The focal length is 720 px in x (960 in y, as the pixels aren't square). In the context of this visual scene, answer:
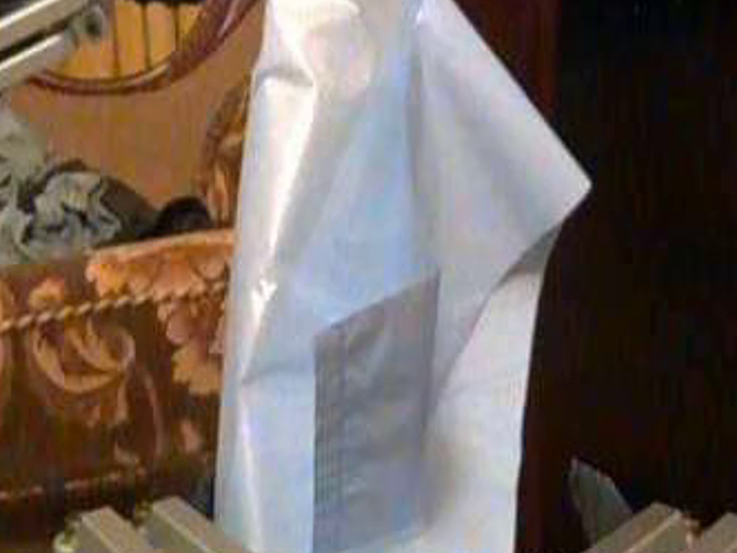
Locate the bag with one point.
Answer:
[382, 274]

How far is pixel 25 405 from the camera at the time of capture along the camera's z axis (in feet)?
2.918

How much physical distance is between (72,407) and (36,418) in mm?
44

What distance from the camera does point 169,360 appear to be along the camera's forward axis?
2.994 feet

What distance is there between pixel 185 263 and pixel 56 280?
0.164 m

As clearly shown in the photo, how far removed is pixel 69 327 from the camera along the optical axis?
90.0 cm

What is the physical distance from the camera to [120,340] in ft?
2.975

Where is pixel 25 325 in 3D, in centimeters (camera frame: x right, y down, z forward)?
(-42.9, 4.6, 89.5)

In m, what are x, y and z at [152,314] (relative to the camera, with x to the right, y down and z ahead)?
(-0.275, 0.036, 0.915)

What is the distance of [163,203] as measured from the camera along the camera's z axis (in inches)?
67.05

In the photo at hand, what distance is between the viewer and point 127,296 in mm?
921

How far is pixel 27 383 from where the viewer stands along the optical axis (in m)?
0.891

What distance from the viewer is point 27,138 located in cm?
164.4
